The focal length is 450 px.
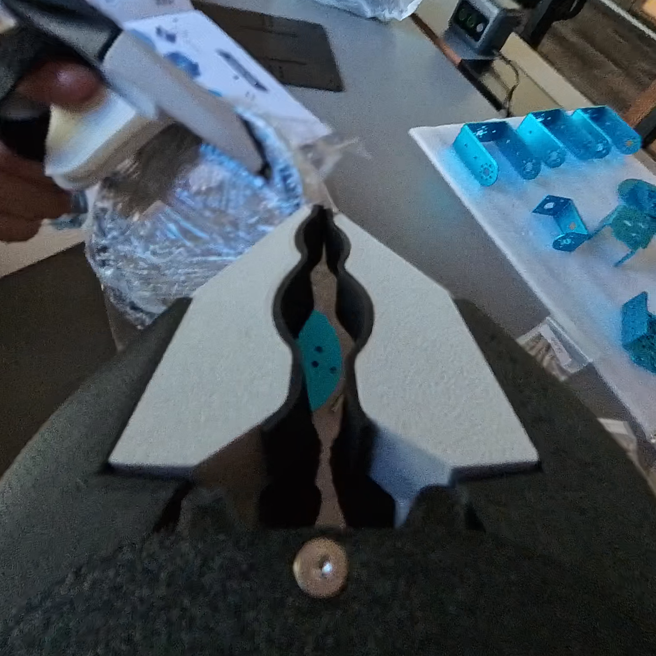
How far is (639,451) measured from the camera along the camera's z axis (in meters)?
0.301

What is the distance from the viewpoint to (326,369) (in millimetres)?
268

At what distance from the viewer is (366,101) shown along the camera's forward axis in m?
0.419

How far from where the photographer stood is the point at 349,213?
33.9 cm

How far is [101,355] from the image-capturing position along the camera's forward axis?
9.57 inches

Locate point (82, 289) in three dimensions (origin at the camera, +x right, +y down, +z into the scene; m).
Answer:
(-0.142, -0.027, 0.256)

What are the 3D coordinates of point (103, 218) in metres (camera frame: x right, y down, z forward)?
(-0.089, -0.045, 0.170)

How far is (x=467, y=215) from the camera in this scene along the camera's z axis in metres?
0.373

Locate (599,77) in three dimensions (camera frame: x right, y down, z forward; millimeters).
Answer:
(1620, -1522, 2438)

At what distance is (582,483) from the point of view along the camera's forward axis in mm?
66

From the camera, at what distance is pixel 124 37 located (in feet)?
0.450

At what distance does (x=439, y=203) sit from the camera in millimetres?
371
